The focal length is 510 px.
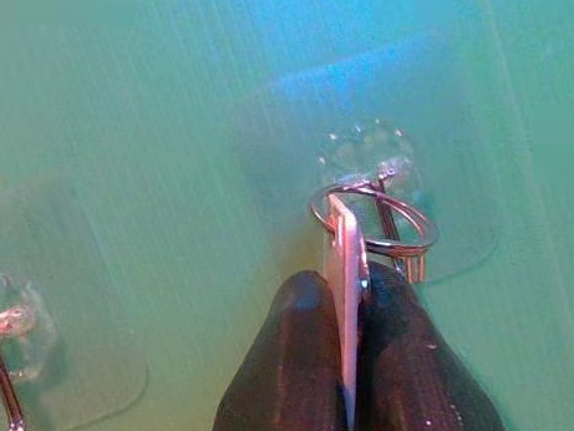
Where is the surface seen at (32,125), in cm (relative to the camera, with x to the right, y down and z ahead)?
(-5.4, -1.9, 11.0)

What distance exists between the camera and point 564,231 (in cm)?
12.5

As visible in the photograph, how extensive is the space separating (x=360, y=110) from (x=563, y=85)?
0.051 meters

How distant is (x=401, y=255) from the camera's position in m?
0.116

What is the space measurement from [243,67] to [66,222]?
2.02 inches

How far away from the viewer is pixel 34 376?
0.113 metres

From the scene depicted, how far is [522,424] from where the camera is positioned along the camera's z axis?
0.128 metres

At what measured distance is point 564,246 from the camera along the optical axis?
125 millimetres

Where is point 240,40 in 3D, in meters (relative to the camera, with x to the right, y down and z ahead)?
(-0.010, -0.038, 0.113)

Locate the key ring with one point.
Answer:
(372, 216)

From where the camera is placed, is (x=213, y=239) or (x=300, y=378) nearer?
(x=300, y=378)

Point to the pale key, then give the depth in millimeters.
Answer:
(344,272), 88 millimeters

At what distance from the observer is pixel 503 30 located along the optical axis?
4.67 inches

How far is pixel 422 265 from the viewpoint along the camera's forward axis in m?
0.120

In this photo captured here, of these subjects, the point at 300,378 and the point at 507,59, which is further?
the point at 507,59

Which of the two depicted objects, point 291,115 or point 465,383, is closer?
point 465,383

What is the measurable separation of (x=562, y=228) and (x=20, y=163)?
0.127m

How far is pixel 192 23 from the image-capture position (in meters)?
0.112
